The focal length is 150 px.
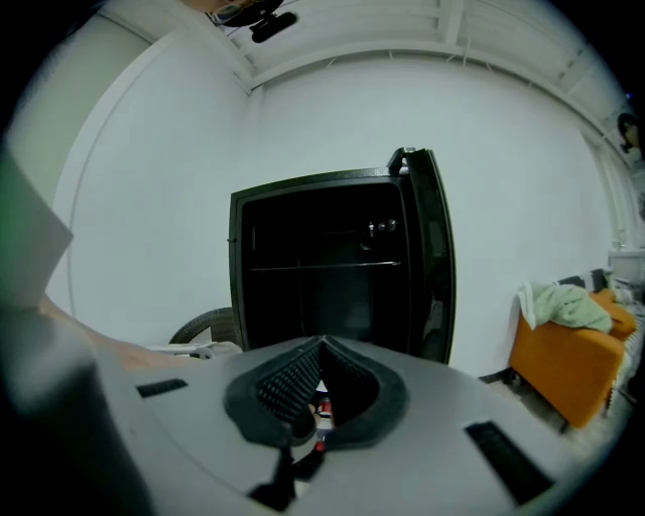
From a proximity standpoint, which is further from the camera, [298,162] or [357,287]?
[298,162]

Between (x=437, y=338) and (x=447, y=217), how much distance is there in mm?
176

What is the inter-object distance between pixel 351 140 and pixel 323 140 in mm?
181

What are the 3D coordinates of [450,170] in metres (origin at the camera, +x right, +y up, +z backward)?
(0.707, 0.496, -0.626)

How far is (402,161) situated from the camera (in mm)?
221

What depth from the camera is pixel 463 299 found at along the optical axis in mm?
605

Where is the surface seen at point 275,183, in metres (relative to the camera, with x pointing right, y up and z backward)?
(-0.095, 0.152, -0.279)

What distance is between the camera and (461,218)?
2.027 feet

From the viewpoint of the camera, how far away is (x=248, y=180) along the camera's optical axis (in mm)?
951

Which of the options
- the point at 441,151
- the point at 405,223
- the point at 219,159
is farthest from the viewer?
the point at 219,159

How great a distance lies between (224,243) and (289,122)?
3.293 feet

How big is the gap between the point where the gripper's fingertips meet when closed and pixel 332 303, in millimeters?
455

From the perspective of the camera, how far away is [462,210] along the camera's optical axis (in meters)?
0.616

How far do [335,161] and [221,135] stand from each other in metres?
0.887

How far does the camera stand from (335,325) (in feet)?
1.776

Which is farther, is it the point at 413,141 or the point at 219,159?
the point at 219,159

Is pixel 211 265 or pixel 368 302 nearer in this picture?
pixel 368 302

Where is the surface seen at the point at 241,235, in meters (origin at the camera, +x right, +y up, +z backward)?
(-0.167, 0.051, -0.287)

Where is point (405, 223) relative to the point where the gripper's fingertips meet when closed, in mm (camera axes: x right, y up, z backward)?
(146, 116, -129)

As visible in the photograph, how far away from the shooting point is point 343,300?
0.539 m

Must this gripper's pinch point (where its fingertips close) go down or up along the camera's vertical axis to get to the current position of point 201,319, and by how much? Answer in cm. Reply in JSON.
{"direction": "down", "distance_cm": 26.8}

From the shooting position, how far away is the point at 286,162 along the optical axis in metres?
0.882

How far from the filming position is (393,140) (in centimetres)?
71.3

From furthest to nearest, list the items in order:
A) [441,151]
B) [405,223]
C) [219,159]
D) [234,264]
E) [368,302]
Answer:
1. [219,159]
2. [441,151]
3. [368,302]
4. [234,264]
5. [405,223]

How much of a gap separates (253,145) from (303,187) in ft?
3.763

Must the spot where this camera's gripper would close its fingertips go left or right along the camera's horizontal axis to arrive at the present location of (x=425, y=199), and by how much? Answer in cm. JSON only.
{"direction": "right", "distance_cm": 15.6}

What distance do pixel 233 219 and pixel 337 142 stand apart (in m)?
0.863
